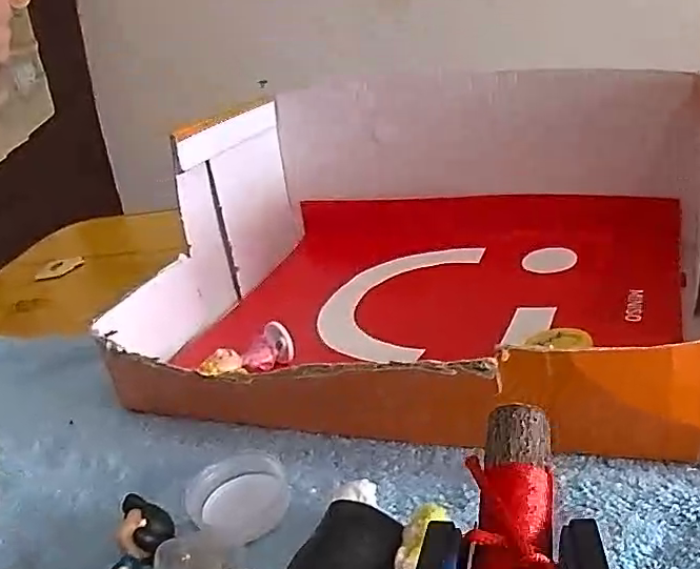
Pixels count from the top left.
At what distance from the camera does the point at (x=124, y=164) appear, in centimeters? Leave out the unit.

153.8

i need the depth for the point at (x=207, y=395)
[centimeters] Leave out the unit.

27.9

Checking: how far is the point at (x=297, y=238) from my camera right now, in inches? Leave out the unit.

17.4

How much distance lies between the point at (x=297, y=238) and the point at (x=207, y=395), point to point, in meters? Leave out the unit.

0.182

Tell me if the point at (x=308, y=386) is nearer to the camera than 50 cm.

yes

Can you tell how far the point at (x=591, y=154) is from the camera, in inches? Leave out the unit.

13.8

